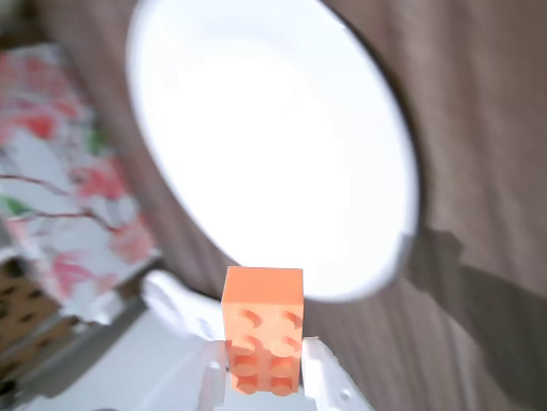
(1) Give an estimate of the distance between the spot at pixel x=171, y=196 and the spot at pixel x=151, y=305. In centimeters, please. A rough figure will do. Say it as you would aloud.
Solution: Thirteen centimetres
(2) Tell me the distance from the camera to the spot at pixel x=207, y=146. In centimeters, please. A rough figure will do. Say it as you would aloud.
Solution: Twenty-two centimetres
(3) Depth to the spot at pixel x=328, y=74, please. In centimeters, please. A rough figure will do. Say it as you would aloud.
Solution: Fifteen centimetres
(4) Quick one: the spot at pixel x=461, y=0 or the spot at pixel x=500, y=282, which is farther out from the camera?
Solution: The spot at pixel x=500, y=282
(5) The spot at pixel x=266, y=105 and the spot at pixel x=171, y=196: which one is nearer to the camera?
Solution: The spot at pixel x=266, y=105
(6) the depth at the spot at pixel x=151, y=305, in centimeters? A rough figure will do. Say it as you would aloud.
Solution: Thirty-five centimetres
